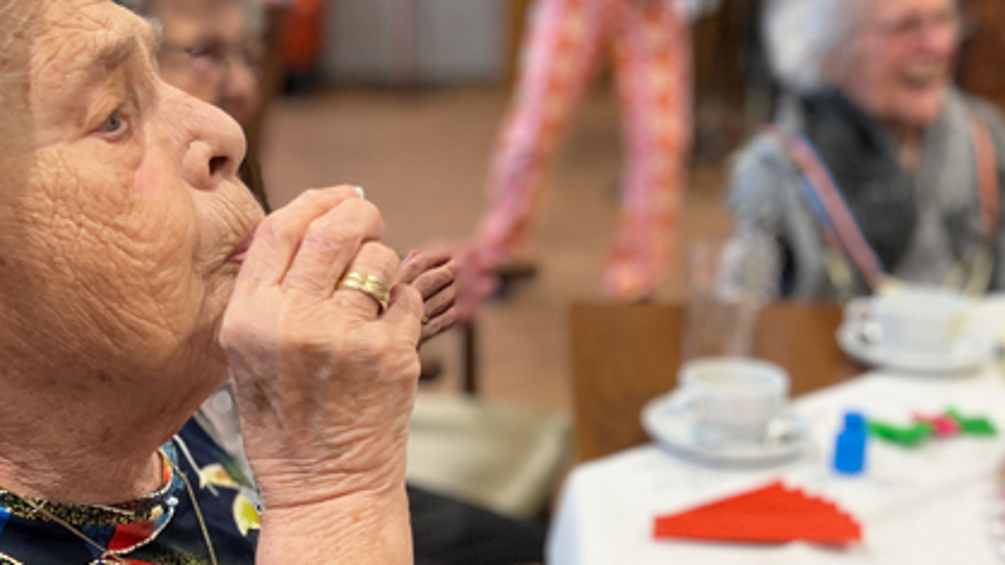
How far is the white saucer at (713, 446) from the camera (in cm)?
146.8
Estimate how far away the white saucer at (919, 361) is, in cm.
169.3
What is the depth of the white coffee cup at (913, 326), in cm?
170.0
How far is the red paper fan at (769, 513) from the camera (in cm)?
129.8
